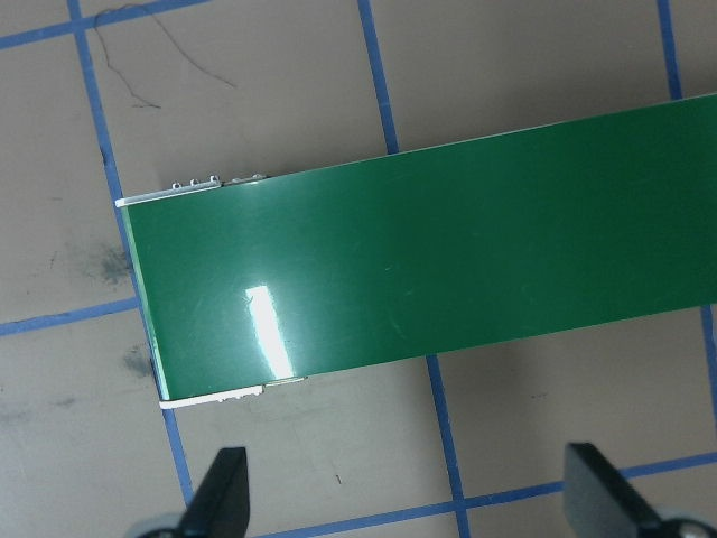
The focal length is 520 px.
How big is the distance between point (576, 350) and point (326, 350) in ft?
0.739

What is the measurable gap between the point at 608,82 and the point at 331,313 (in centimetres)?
30.3

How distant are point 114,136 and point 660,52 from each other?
0.469 metres

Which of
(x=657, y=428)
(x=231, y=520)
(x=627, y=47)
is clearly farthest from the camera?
(x=657, y=428)

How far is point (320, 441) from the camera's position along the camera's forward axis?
0.467m

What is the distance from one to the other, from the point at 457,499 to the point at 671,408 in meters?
0.207

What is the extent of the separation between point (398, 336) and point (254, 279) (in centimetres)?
11.5

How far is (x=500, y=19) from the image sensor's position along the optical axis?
43.3 centimetres

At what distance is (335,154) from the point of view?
0.445 meters

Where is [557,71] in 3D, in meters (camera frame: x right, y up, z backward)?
(0.162, 0.164, -0.436)

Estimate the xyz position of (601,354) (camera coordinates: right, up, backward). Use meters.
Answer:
(0.208, -0.078, -0.456)

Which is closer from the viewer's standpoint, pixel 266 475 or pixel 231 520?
pixel 231 520

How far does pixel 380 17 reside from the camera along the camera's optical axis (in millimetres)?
434

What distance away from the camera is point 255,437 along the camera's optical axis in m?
0.468

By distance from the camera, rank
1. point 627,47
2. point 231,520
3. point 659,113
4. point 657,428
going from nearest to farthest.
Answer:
1. point 231,520
2. point 659,113
3. point 627,47
4. point 657,428

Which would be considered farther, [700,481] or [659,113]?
[700,481]

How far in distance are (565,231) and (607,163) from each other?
0.188ft

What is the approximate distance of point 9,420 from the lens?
471mm

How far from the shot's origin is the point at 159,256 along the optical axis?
384 millimetres

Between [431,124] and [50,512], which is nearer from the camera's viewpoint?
[431,124]

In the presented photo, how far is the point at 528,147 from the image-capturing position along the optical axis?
37.3 cm

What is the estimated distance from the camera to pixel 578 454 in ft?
0.447

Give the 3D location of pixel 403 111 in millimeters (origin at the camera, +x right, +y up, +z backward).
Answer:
(33, 131, -441)
